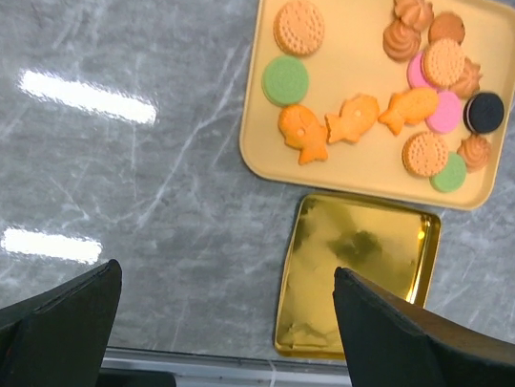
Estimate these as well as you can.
[request] Quick sanity check: is the tan cookie at (298, 23) closer than 510mm to the end effector tips? Return a boolean.
[reply] True
[request] The tray at (351, 64) sideways from the fingers: how far, in millimetres?
[reply] Right: 112mm
[request] From the tips of the fingers, how far forward along the approach axis is the tray at (351, 64), in millimetres?
[reply] 281mm
[request] What's the along-axis gap between the gripper tips and the pink disc at (446, 117), in millimetres?
[reply] 269mm
[request] Give the depth of the black cookie at (484, 109) relative to the camera. Report lengths in millimetres.
[reply] 406mm
